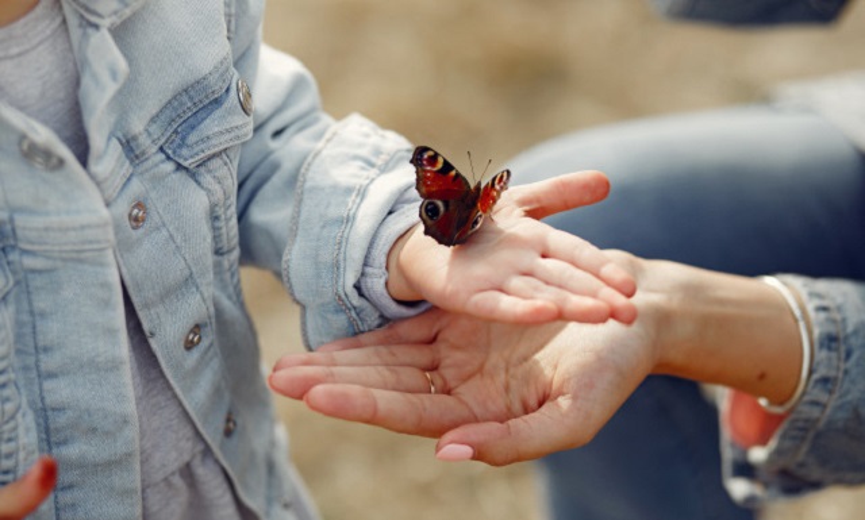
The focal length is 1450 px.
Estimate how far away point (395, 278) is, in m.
0.599
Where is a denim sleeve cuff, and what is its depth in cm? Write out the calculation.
Position in the image: (342, 226)
Endpoints: (312, 347), (366, 120)
Size in pixels = sqrt((366 - 312)**2 + (347 - 120)**2) = 233 px
Real size ~ 9.8 cm
Distance from the camera = focal length * real size / size in pixels = 1450 * 9.8 / 233 = 61.0 cm
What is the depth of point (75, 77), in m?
0.541
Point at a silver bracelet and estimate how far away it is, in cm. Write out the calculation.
Position in the image: (804, 349)
Endpoints: (785, 284), (791, 408)
Size in pixels = sqrt((791 - 785)**2 + (408 - 284)**2) = 124 px
Real size ~ 5.8 cm
Distance from the camera = focal length * real size / size in pixels = 1450 * 5.8 / 124 = 67.8 cm
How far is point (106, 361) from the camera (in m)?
0.541
